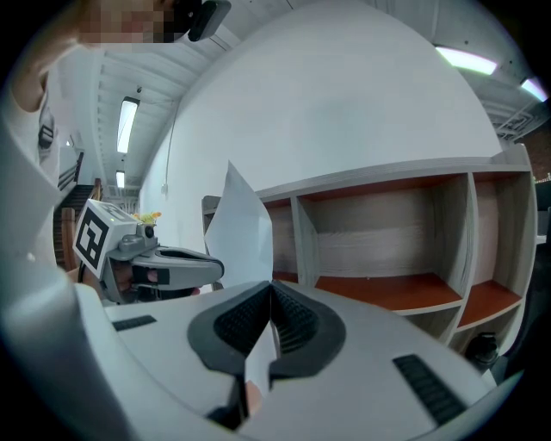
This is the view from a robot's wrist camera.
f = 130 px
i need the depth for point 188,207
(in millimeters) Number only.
750
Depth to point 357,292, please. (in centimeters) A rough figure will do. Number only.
22
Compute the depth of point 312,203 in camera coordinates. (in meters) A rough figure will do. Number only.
0.32
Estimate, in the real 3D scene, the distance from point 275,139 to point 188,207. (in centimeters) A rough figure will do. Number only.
68
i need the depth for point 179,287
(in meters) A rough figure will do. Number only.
0.11
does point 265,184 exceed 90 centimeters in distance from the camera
no
